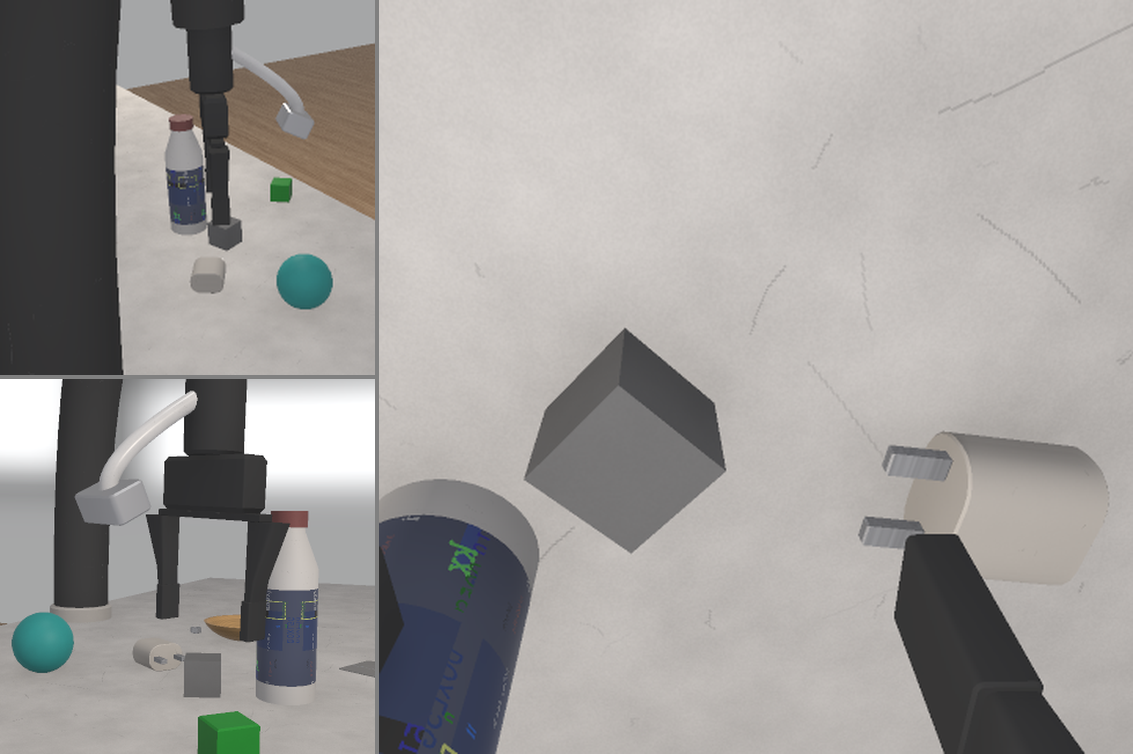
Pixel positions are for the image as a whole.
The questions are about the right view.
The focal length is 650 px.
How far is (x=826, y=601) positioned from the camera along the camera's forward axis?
20.0 cm

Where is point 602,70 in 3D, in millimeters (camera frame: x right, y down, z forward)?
(-31, -61, 127)

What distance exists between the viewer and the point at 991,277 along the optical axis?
0.16 meters

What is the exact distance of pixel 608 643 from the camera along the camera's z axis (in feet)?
0.65

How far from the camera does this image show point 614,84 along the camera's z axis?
0.13 meters

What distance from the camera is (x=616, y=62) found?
0.13 metres

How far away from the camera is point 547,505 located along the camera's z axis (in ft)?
0.56

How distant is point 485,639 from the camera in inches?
5.25

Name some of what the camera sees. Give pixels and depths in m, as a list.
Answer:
- charger [998, 505]: 0.158 m
- block [627, 443]: 0.131 m

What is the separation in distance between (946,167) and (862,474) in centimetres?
8.0

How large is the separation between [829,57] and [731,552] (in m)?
0.13

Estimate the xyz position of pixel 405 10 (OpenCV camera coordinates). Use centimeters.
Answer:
(-6.7, -7.0, 11.7)

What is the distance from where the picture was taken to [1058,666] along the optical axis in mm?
226
